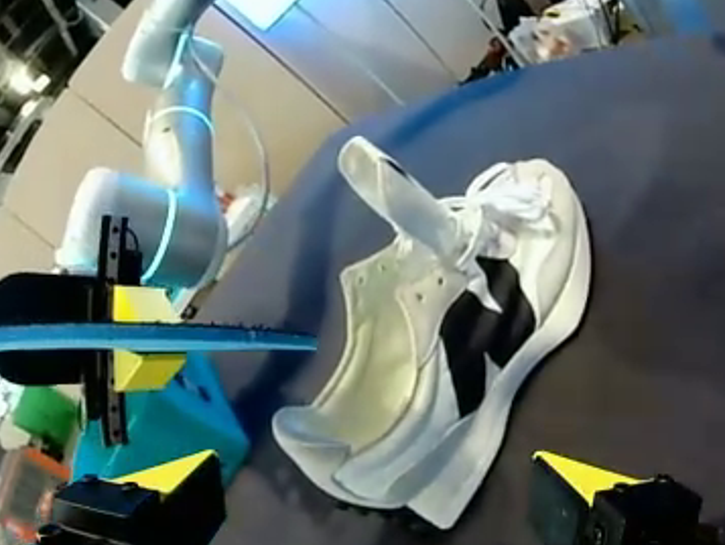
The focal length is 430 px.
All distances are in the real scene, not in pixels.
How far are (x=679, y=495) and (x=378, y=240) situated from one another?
0.50m

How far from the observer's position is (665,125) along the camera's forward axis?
0.29m

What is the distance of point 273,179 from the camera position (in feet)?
7.41

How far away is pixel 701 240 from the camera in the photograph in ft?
0.71

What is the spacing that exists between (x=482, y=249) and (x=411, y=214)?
59mm

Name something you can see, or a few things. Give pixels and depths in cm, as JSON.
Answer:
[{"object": "shoe", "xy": [445, 326], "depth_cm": 22.8}]

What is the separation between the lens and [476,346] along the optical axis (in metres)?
0.23

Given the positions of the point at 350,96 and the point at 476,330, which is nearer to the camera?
the point at 476,330

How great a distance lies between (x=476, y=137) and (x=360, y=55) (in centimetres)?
210.9

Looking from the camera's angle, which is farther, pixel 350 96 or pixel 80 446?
pixel 350 96

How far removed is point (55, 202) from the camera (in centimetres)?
193.5

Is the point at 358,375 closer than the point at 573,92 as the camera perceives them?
Yes

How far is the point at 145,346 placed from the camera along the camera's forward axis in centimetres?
12.6

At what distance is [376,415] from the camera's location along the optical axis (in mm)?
257

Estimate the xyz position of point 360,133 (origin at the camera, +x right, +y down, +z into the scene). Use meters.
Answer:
(-0.006, -0.316, 0.939)

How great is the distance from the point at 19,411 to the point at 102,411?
6448 millimetres

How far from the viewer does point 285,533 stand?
33.3 cm

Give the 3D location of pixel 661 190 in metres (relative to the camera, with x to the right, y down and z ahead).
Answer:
(0.227, -0.067, 0.267)
